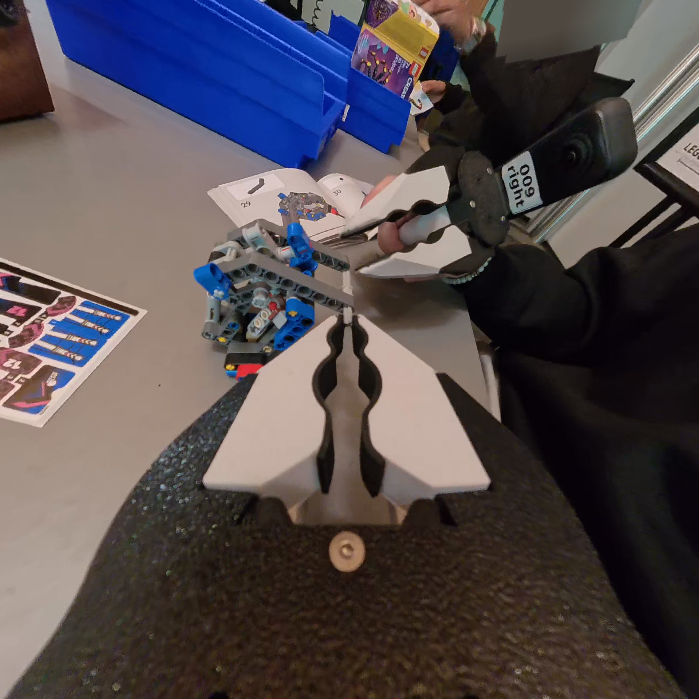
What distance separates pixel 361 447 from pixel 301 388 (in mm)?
26

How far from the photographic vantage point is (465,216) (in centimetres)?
23.0

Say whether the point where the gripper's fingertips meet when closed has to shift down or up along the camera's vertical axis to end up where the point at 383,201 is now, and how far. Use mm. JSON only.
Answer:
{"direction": "up", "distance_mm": 80}

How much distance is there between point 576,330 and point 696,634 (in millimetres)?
260

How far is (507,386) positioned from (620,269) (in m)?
0.168

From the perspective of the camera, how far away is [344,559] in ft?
0.174

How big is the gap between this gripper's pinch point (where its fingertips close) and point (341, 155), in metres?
0.440

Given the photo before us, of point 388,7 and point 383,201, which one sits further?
point 388,7

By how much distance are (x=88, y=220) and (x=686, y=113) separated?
166.31 inches

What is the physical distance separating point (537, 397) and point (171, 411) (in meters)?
0.311

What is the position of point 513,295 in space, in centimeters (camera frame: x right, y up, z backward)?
(18.2, 6.0, -32.5)

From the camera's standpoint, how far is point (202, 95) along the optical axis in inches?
12.67

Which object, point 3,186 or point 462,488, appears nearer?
point 462,488

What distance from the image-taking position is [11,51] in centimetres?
20.8

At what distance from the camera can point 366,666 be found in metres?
0.039

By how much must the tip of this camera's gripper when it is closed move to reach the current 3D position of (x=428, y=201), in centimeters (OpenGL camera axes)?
(5.6, 9.0, -5.4)

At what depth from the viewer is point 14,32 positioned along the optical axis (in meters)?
0.206

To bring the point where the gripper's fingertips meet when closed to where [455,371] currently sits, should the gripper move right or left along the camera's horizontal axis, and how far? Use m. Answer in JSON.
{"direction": "right", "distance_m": 0.097}

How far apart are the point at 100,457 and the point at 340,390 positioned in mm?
130

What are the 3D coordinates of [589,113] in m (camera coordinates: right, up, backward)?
(0.140, 0.138, -0.171)

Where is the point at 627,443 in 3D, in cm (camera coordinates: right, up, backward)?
(20.2, -6.9, -21.3)

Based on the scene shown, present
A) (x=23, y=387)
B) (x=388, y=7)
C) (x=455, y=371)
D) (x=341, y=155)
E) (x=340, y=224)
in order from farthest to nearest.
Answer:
1. (x=388, y=7)
2. (x=341, y=155)
3. (x=340, y=224)
4. (x=455, y=371)
5. (x=23, y=387)

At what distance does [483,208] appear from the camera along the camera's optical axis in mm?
233

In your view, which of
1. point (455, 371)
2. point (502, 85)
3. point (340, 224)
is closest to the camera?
point (455, 371)

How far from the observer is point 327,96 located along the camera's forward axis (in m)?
0.454

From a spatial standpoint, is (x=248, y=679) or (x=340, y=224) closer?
(x=248, y=679)

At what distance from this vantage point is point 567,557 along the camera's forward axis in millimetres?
53
